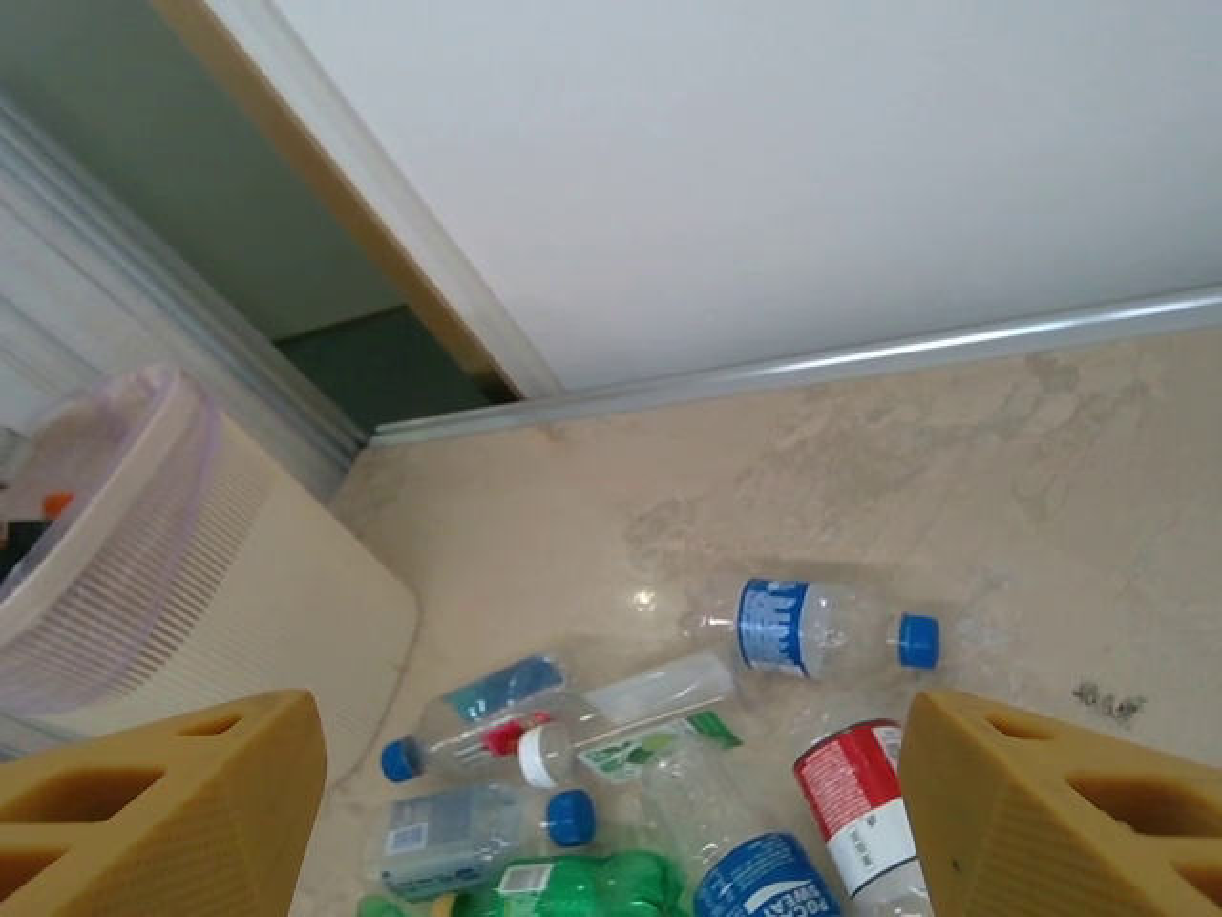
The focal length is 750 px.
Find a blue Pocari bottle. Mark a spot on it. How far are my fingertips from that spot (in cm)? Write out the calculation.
Where the fingertips would meet: pixel (612, 725), depth ≈ 9.4 cm
Blue Pocari bottle: pixel (825, 631), depth ≈ 44.9 cm
Forward = object depth − fingertip depth = 44.9 − 9.4 = 35.5 cm
Right of the fingertips ≈ 13.0 cm
Down from the fingertips ≈ 7.2 cm
Straight-line distance = √(forward² + right² + down²) = √(35.5² + 13.0² + 7.2²) = 38.5 cm
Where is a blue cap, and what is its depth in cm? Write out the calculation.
Location: (569, 810)
Opposite edges: (547, 818), (594, 818)
Span in pixels = 594 − 547 = 47 px
Real span ≈ 3.0 cm
Distance = focal length × real span ÷ span in pixels = 750 × 3.0 ÷ 47 = 47.9 cm
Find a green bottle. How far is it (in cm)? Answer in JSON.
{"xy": [634, 883], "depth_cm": 40.4}
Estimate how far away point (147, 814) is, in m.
0.064
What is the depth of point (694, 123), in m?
0.603
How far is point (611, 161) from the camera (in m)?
0.653
